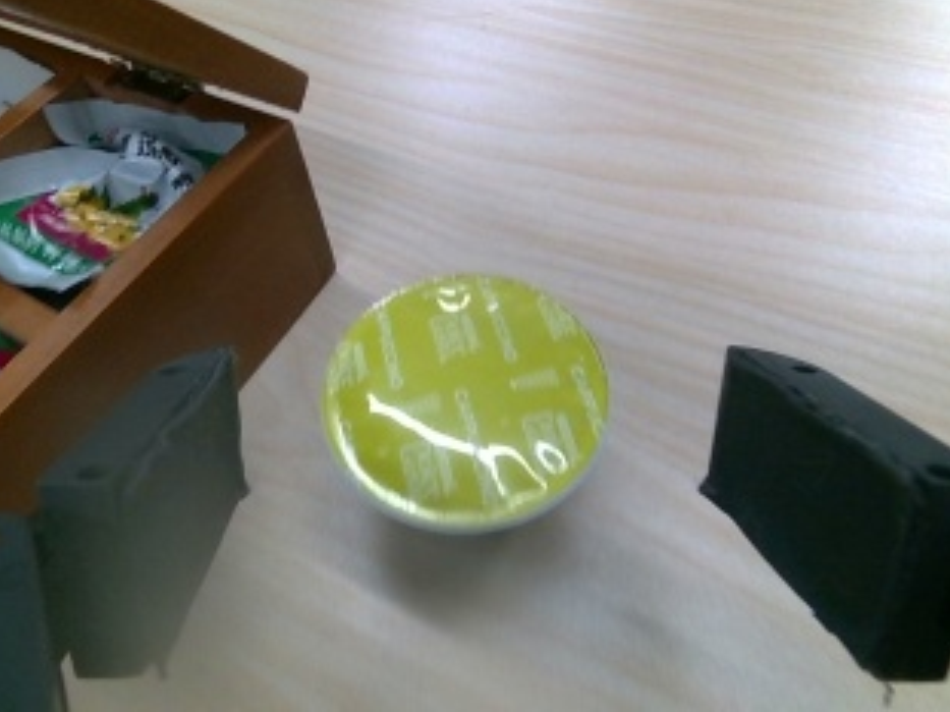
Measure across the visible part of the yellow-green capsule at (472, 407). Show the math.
Physical size ≈ 4.5 cm
Opposite edges: (371, 306), (561, 496)
Size in pixels = sqrt((561 - 371)^2 + (496 - 306)^2) = 269 px
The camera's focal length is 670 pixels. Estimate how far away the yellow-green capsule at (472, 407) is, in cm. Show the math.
Distance from the camera = focal length * physical size / size in pixels = 670 * 4.5 / 269 = 11.2 cm
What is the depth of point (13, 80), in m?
0.179
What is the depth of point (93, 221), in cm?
14.3
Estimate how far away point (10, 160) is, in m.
0.157
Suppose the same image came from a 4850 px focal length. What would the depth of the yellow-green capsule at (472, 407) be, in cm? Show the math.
Distance from the camera = focal length * physical size / size in pixels = 4850 * 4.5 / 269 = 81.1 cm
